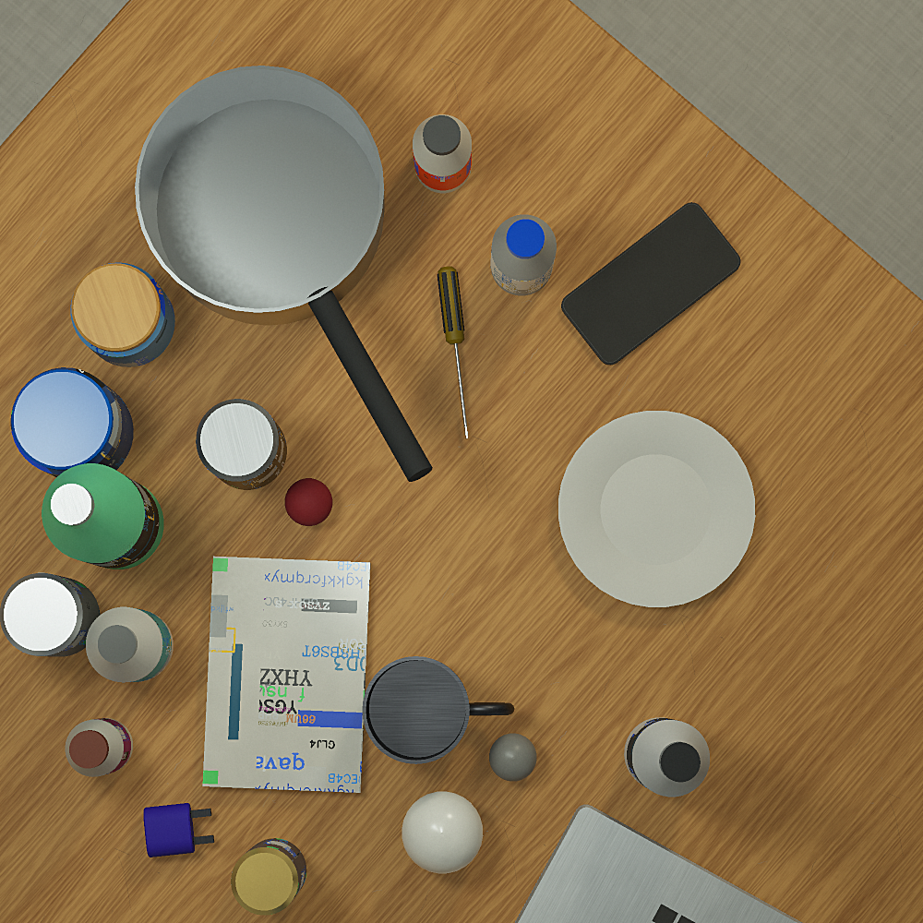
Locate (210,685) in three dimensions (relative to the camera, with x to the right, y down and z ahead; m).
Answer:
(-0.207, 0.185, 2.461)

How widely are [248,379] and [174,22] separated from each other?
310mm

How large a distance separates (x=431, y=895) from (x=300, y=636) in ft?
0.789

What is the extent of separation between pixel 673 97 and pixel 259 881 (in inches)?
29.16

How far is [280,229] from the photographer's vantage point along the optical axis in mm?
2497

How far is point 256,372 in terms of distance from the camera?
98.14 inches

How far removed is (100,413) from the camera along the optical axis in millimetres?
2356

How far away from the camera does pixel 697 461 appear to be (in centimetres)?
248.0

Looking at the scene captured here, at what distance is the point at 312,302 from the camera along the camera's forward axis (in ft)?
7.823

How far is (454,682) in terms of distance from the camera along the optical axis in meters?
2.470

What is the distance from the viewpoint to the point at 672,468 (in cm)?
248.3

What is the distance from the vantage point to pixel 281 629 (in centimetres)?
246.4

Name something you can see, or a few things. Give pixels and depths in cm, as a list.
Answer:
- can (48, 615): 235.7 cm
- bottle (129, 644): 233.0 cm

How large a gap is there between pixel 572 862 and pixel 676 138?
0.611 meters

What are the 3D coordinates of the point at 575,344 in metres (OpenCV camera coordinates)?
(0.096, -0.098, 2.494)
